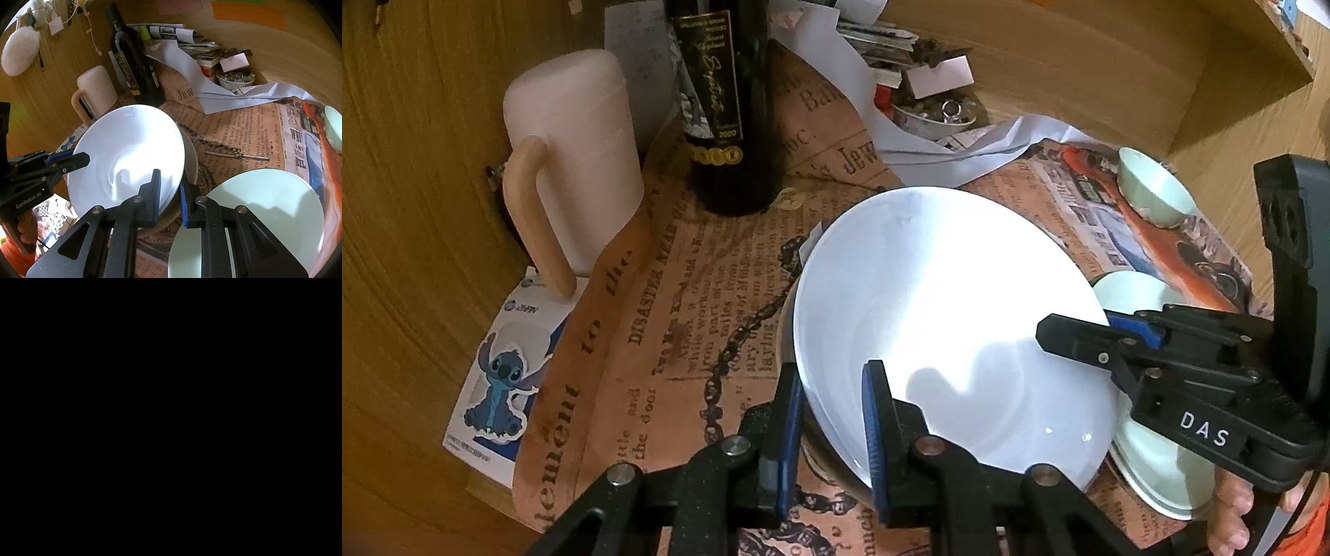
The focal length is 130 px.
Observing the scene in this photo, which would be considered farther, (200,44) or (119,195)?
(200,44)

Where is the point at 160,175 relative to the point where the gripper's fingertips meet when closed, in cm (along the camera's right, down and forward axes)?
(-0.7, -0.8, -1.9)

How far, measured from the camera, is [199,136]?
220 millimetres

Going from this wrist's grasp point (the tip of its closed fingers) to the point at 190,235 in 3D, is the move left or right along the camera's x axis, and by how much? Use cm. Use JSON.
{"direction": "right", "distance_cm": 2.0}

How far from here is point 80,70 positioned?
0.254 metres

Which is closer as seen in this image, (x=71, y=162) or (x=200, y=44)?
(x=71, y=162)

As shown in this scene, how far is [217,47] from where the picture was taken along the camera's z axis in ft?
0.786

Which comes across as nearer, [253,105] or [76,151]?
[76,151]

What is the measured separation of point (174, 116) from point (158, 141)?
0.125 meters

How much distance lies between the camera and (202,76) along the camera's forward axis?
283mm

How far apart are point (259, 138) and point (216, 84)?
18.0 cm

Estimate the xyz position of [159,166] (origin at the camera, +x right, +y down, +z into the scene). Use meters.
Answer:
(-0.009, 0.029, 0.156)

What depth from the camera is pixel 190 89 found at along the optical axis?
0.886 feet

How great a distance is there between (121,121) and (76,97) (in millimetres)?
173

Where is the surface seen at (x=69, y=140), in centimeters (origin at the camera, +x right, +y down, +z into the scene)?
(-25.3, -0.3, 27.6)

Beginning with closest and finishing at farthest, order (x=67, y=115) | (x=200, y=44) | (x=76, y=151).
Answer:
(x=76, y=151)
(x=200, y=44)
(x=67, y=115)

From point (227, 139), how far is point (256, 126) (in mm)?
74

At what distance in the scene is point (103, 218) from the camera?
0.203 feet

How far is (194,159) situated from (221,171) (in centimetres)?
6.5

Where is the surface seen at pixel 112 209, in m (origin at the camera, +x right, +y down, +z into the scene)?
(-0.035, 0.043, 0.072)

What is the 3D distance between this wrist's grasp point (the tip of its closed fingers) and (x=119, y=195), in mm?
72

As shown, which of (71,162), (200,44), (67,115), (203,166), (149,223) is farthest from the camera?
(67,115)

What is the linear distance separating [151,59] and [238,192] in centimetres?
29.7

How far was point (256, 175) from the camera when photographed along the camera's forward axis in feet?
0.379

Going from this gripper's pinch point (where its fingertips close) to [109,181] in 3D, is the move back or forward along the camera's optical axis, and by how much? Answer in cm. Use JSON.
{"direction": "forward", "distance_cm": 3.6}

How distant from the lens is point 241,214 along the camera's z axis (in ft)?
0.198

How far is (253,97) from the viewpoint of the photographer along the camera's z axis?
0.820 ft
